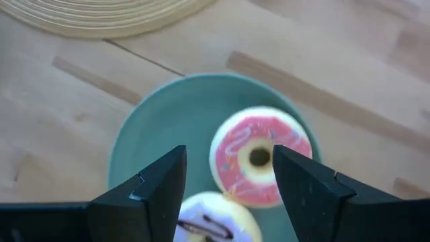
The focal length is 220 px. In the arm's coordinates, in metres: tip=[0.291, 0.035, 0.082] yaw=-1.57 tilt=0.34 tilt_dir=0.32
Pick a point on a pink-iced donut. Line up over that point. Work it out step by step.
Pink-iced donut: at (260, 159)
Spot straight below the gripper: (236, 142)
Error right in the picture ≈ 0.020 m
Error up in the picture ≈ -0.017 m
Picture right, in the arm's axes = (cos(yaw), sin(yaw)) = (cos(-1.57), sin(-1.57)) = (0.001, -1.000)
Picture up, in the arm's axes = (-sin(yaw), cos(yaw)) = (1.000, 0.001)
Move = error right × picture right + error up × picture up = 0.020 × (0.001, -1.000) + (-0.017) × (1.000, 0.001) = (-0.017, -0.020) m
Goal = tip + move = (0.291, 0.035) + (-0.017, -0.020) = (0.274, 0.015) m
Distance to move = √((-0.017)² + (-0.020)²) = 0.026 m
Lined up before moving (within 0.02 m)? 0.026 ≥ 0.02, so no
